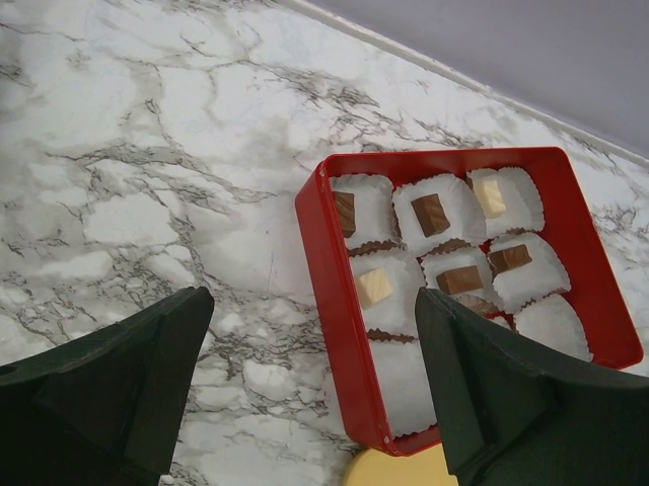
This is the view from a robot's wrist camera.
[INFO] the box seen at (340,324) depth from viewpoint (cm): 26.8
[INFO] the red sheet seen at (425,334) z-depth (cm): red sheet not found
